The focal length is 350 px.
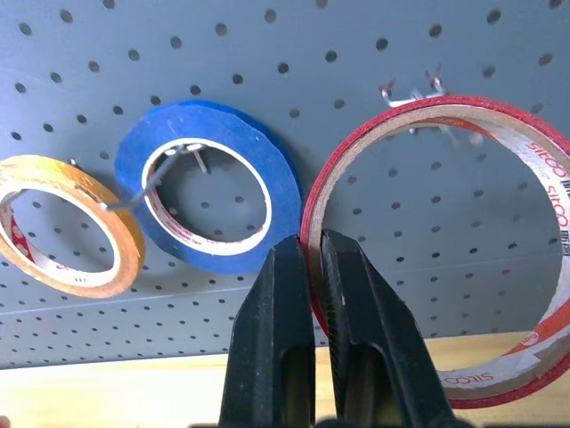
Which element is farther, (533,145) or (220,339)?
(220,339)

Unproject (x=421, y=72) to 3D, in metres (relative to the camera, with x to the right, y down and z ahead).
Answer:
(0.066, -0.067, 0.165)

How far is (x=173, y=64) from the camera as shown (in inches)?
6.70

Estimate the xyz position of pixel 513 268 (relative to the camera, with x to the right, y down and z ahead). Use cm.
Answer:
(16.7, 3.9, 25.1)

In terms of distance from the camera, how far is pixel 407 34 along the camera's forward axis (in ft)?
0.509

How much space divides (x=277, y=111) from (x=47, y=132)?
0.134 meters

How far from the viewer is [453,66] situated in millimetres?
162

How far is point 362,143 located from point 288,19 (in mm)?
98

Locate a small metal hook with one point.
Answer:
(415, 94)

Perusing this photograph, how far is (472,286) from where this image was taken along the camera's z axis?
0.867 ft

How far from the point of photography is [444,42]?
157mm

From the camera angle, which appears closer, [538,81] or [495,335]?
[538,81]

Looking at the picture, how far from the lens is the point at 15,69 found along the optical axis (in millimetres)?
178

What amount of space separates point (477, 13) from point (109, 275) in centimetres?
24.4

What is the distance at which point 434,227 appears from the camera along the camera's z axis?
23.1 centimetres

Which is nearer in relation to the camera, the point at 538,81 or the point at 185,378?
the point at 538,81

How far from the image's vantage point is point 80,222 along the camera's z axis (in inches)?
9.54

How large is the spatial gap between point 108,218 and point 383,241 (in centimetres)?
17.1
